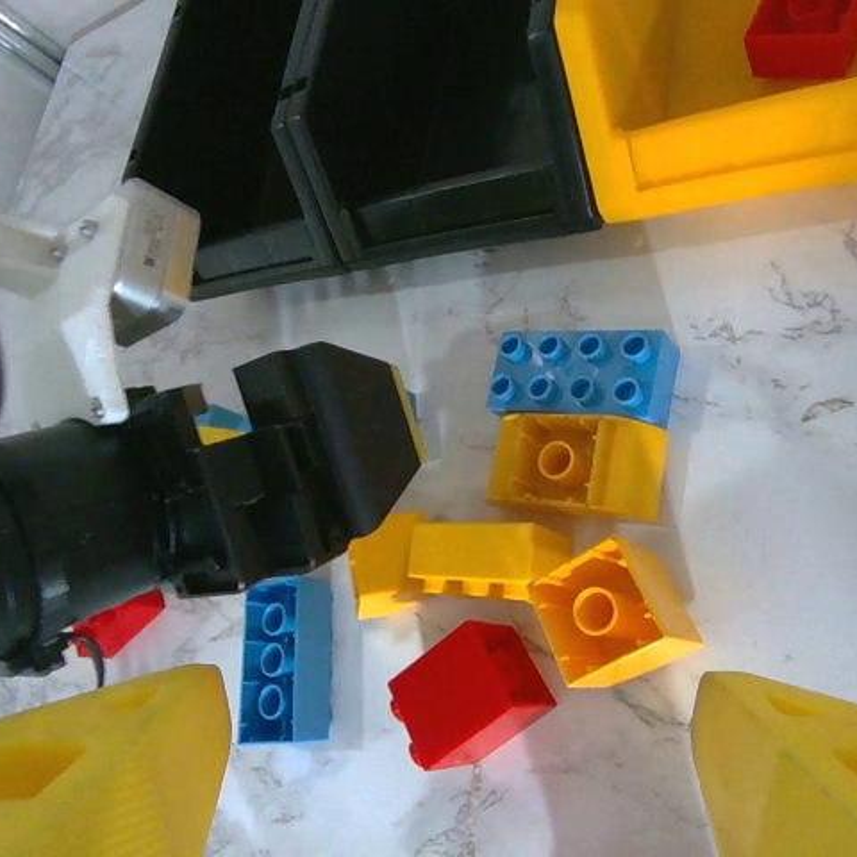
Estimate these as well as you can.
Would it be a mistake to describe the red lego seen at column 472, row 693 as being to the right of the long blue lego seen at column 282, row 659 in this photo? no
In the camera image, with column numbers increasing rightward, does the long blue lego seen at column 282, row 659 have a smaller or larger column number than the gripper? smaller
